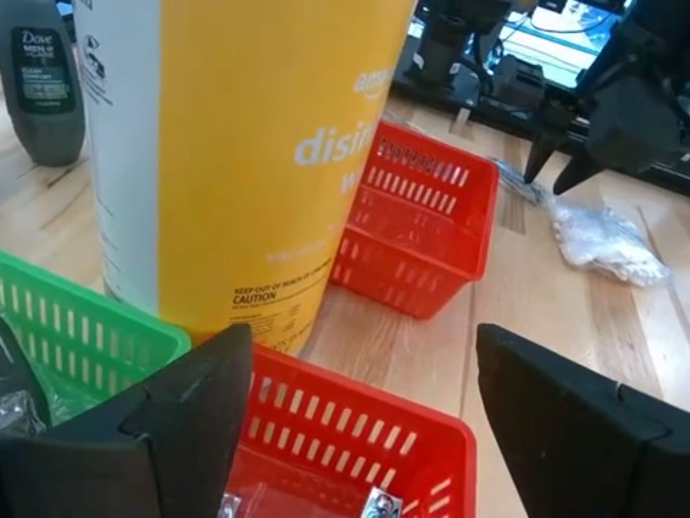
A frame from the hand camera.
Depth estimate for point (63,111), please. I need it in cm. ~31 cm
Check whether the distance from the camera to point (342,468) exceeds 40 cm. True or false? false
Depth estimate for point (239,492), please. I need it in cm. ~20 cm
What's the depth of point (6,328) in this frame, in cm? ~18 cm
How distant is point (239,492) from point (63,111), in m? ~0.27 m
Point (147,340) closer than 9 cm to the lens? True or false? false
